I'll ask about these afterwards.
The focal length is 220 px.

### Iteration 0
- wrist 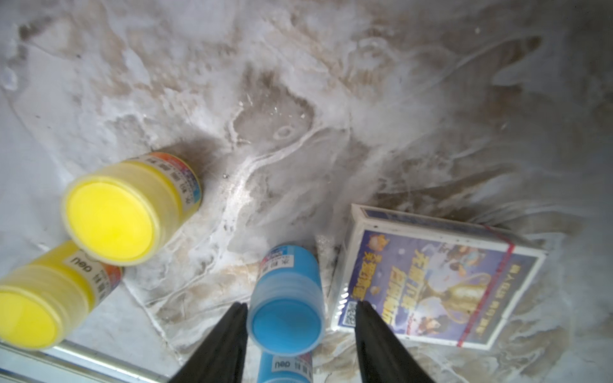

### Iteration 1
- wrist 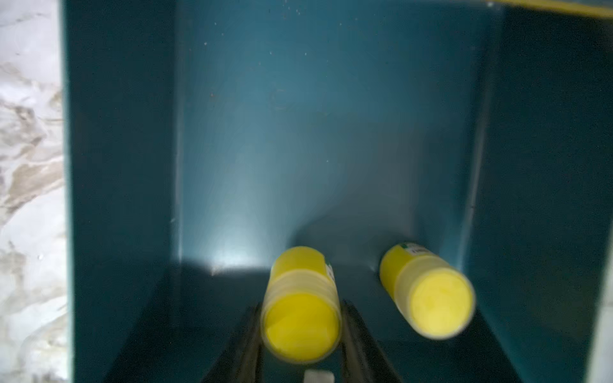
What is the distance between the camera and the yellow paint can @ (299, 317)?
0.078 m

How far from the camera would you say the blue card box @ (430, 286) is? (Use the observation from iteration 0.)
0.102 m

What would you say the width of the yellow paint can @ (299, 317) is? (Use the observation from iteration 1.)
0.029 m

